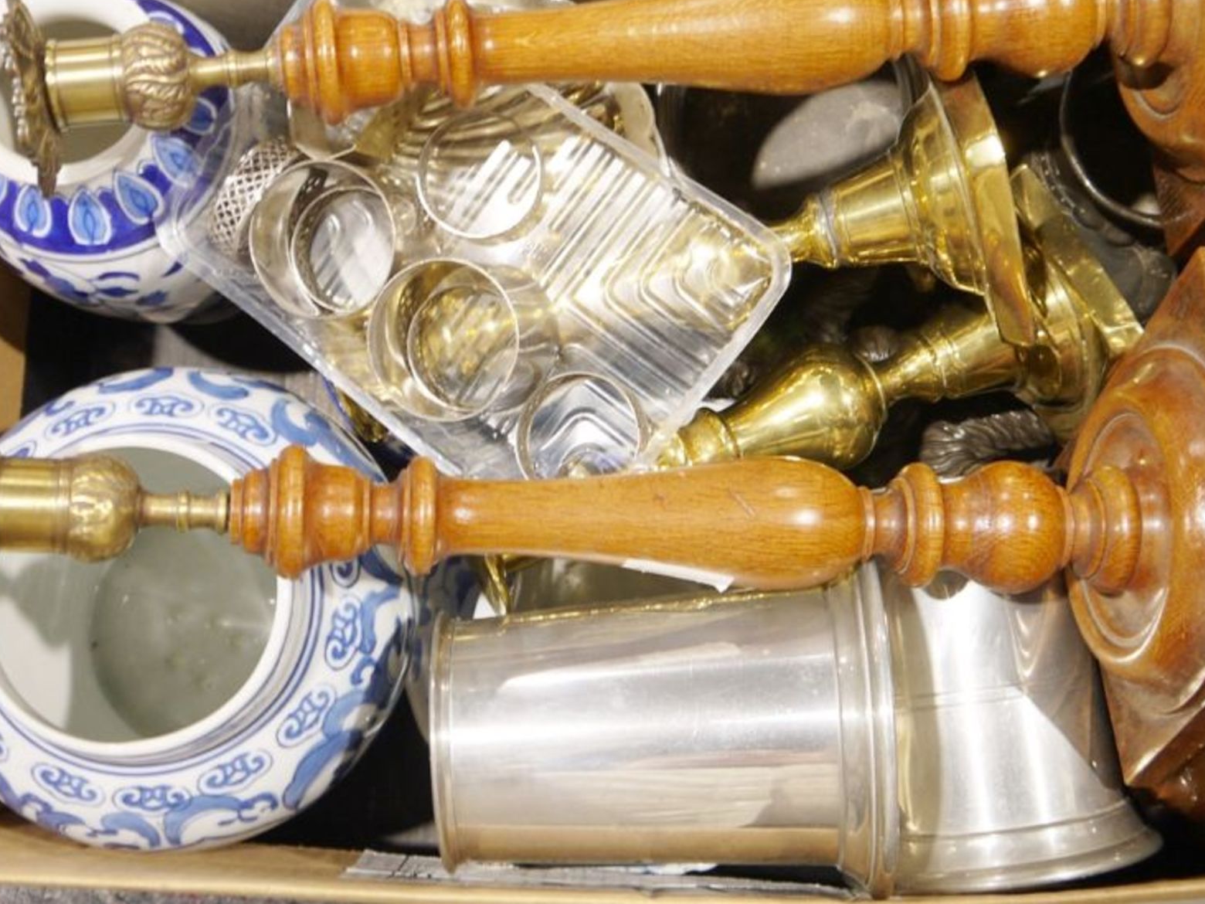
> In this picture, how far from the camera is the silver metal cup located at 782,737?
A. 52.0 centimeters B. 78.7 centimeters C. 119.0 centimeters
A
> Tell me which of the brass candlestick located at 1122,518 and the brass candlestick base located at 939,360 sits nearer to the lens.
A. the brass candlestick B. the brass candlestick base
A
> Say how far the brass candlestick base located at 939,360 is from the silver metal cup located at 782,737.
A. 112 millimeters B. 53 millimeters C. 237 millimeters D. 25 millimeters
A
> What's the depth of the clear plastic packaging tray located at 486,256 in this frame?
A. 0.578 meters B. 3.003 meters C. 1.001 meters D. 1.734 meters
A
